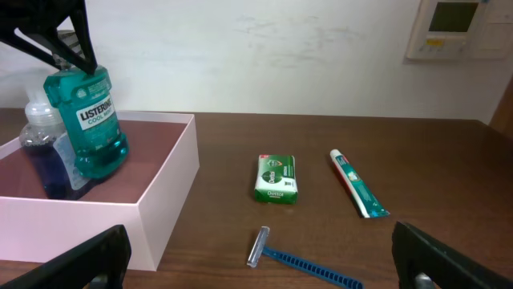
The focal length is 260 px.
The arm's lateral step to align the jaws with the teal mouthwash bottle at pixel <77, 89> is 8 inches to the left.
The gap from the gripper tips to the soap box at pixel <275, 185> is around 10 inches.
